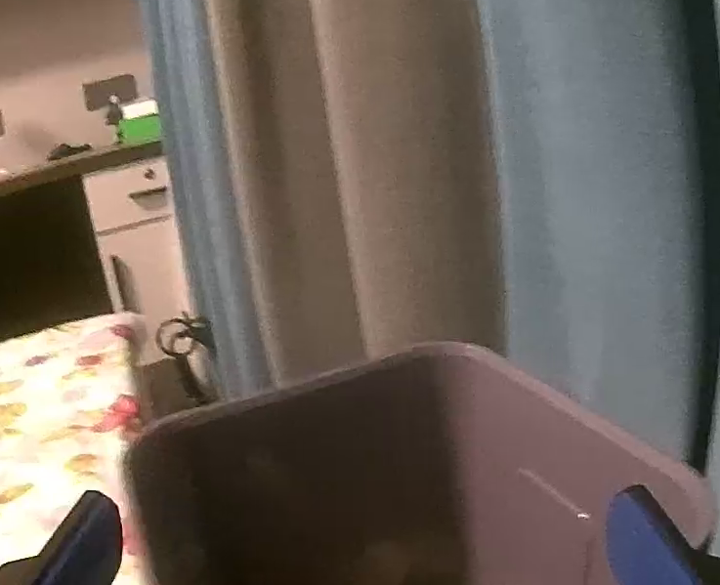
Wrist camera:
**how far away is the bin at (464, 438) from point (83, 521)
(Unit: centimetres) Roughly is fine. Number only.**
34

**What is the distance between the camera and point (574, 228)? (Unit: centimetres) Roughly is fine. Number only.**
28

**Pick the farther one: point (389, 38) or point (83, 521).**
point (389, 38)

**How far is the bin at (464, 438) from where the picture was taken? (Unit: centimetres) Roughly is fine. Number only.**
41

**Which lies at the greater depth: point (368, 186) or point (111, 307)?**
point (111, 307)

